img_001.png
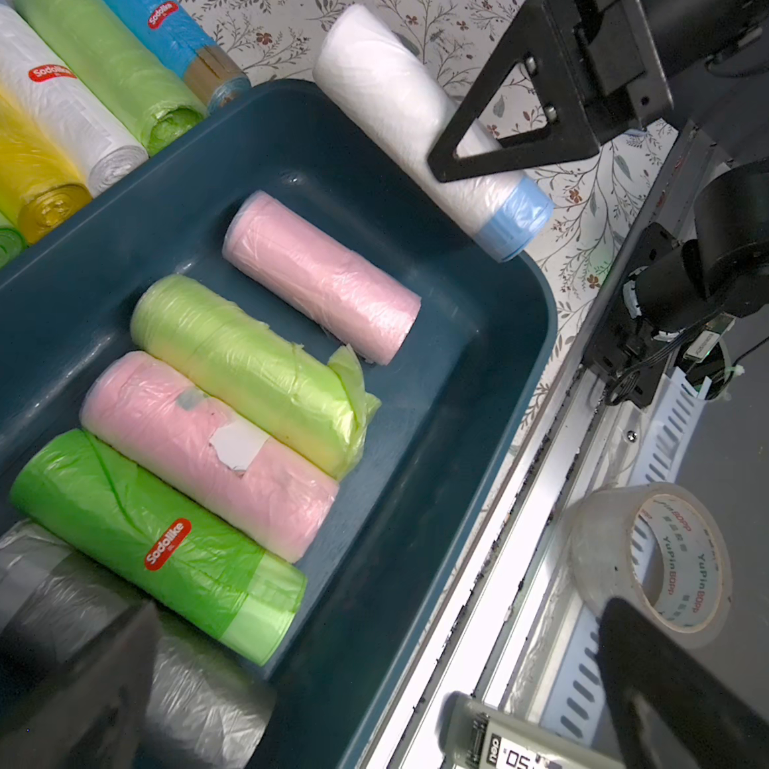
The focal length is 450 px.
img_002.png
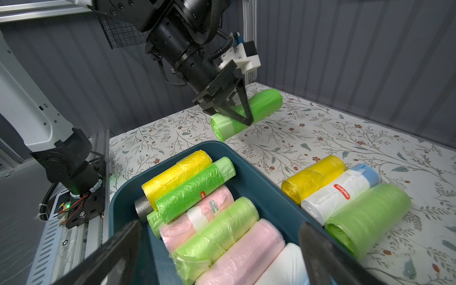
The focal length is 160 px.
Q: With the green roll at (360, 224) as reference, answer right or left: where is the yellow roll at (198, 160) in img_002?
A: Left.
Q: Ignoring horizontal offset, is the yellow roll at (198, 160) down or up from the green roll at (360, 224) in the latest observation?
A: Up.
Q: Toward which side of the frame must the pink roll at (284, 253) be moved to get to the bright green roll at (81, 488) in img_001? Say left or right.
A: Left.
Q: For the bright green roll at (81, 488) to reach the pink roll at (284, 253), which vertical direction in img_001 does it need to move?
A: Up.
